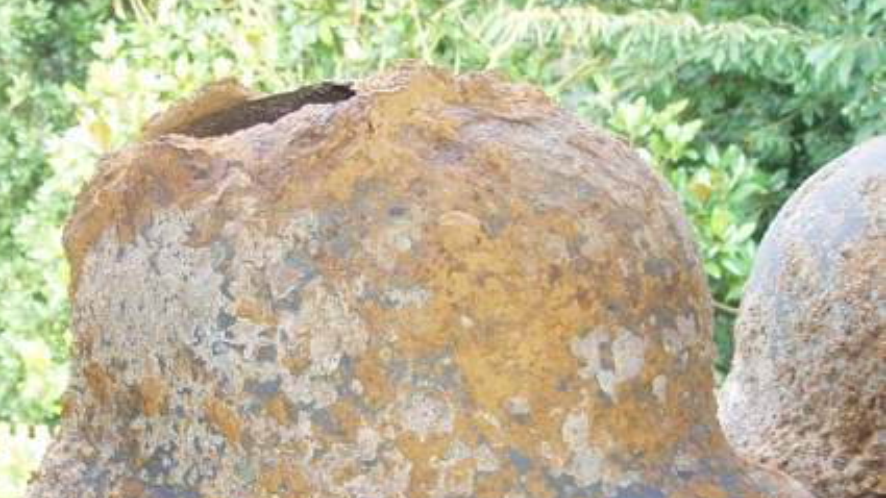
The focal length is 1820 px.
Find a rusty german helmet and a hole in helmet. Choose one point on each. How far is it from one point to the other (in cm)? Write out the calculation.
Rusty german helmet: pixel (380, 371), depth ≈ 63.2 cm
Hole in helmet: pixel (265, 109), depth ≈ 71.9 cm
Gap across the image ≈ 11.3 cm
Depth gap = 71.9 - 63.2 = 8.7 cm
Total distance = √(gap across the image² + depth gap²) = √(11.3² + 8.7²) = 14.3 cm
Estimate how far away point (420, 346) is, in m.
0.633
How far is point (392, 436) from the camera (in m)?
0.633
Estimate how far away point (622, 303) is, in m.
0.653
